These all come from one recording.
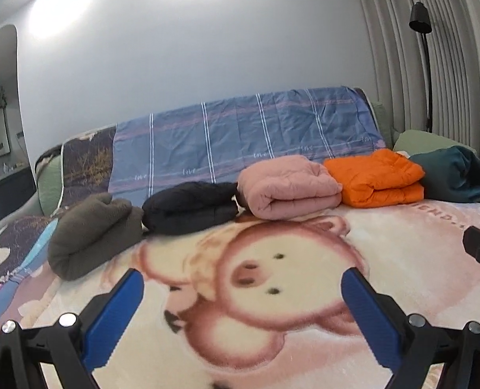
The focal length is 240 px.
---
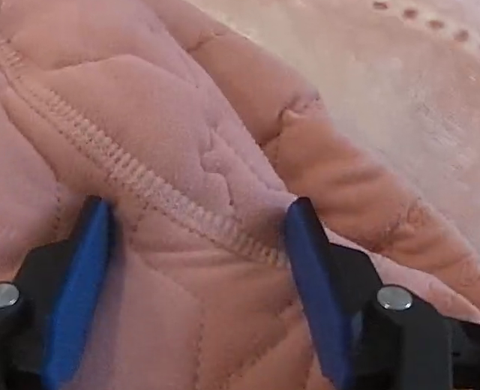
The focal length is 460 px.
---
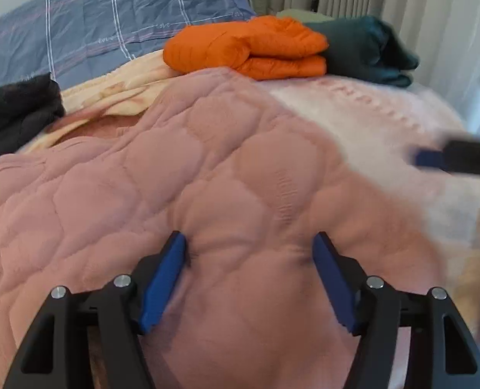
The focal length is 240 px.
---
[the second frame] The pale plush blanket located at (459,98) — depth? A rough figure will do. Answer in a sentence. The distance between the camera and the pale plush blanket located at (459,98) comes out to 27 cm.
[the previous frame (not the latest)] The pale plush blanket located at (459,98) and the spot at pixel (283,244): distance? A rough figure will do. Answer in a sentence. The straight-line distance between the pale plush blanket located at (459,98) and the spot at pixel (283,244) is 21 cm.
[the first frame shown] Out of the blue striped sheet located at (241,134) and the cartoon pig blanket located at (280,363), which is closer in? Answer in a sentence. For the blue striped sheet located at (241,134) versus the cartoon pig blanket located at (280,363), closer to the camera is the cartoon pig blanket.
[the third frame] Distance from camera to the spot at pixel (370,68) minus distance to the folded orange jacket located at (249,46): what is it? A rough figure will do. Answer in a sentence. The distance from the camera to the spot at pixel (370,68) exceeds that to the folded orange jacket located at (249,46) by 6 cm.
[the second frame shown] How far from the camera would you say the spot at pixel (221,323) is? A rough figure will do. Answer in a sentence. The spot at pixel (221,323) is at a depth of 11 cm.
